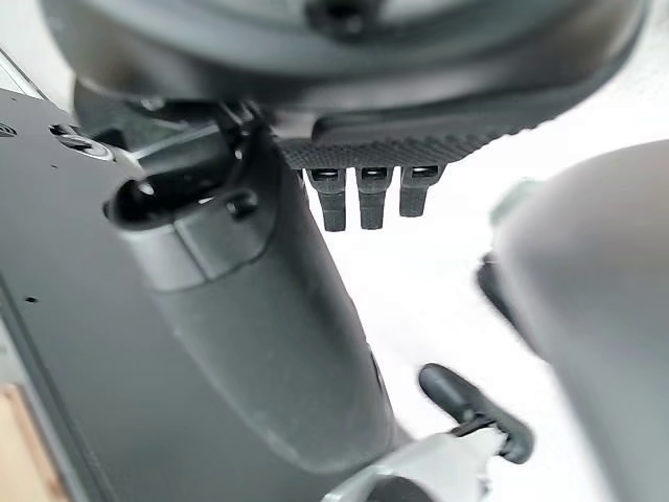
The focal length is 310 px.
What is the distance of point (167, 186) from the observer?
0.201 ft

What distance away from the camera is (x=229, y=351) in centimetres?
6.5

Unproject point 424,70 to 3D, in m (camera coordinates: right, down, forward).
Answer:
(0.014, -0.029, 0.048)

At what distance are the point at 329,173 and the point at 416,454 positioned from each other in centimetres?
36.2

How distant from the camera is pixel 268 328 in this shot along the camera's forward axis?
0.066 meters

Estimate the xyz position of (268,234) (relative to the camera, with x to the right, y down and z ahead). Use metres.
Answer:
(-0.012, -0.005, 0.061)

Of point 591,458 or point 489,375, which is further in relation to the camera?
point 489,375

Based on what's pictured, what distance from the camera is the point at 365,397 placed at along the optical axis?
0.084m

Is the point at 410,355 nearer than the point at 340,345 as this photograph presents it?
No

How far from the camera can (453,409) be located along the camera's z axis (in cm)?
55.9

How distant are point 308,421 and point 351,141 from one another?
66 mm

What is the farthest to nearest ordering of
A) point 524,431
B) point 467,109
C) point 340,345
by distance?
1. point 524,431
2. point 340,345
3. point 467,109

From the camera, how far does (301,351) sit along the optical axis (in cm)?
7.1

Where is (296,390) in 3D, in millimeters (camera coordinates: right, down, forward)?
(-8, 30, 73)

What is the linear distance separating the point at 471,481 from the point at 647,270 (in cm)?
33.8

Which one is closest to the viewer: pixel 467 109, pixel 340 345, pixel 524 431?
pixel 467 109

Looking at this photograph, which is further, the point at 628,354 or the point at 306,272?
the point at 628,354

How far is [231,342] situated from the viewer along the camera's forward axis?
0.212ft

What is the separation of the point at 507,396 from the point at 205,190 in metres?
0.622

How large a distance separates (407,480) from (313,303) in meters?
0.356

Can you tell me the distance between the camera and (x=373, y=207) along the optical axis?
16.2 cm

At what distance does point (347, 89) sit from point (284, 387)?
6.2cm

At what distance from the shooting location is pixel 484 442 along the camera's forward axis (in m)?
0.478
